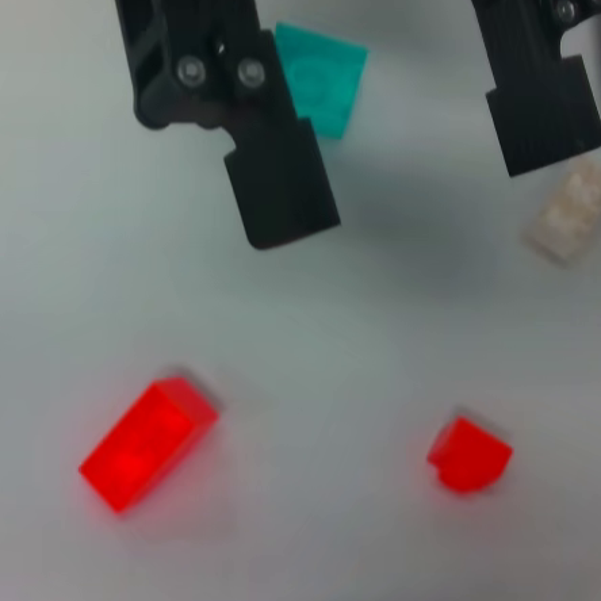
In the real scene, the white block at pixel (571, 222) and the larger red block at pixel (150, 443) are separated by one hundred forty-four millimetres, point to point.
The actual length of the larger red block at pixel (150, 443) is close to forty millimetres.
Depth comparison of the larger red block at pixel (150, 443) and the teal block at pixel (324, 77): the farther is the teal block.
